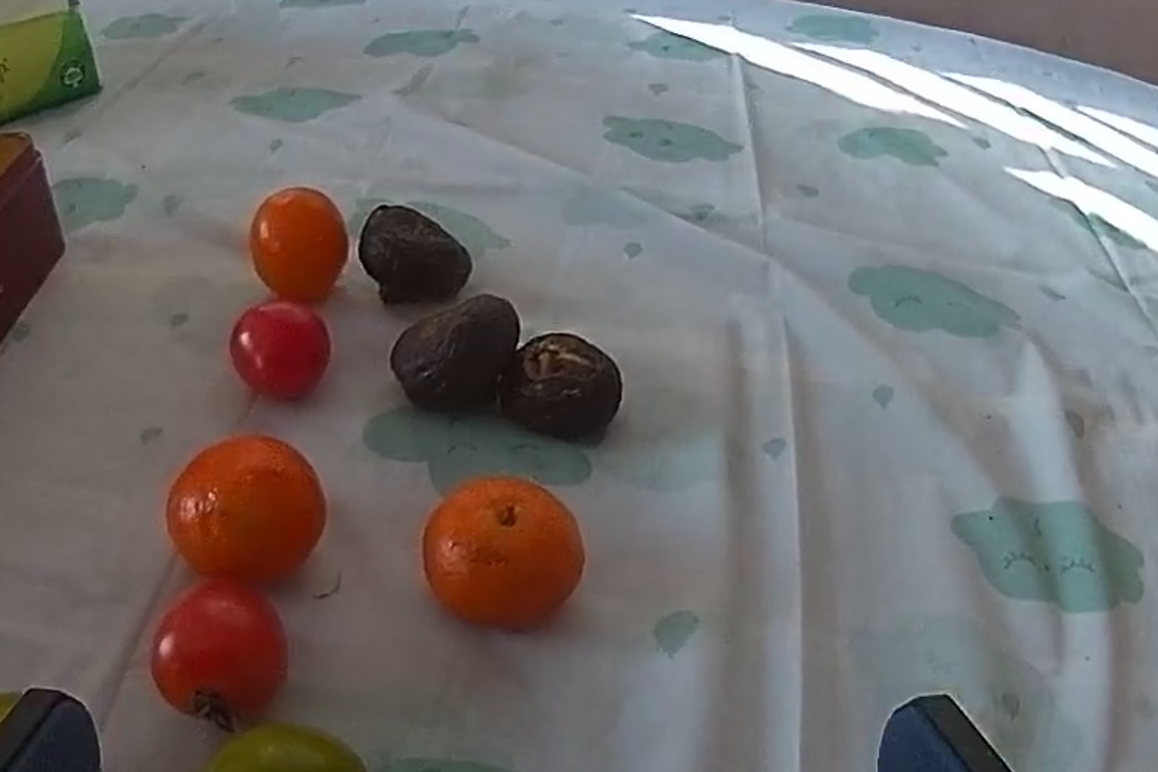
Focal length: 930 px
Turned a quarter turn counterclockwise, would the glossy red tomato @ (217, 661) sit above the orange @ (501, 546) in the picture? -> no
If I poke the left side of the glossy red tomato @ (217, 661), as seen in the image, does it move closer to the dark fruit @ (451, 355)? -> yes
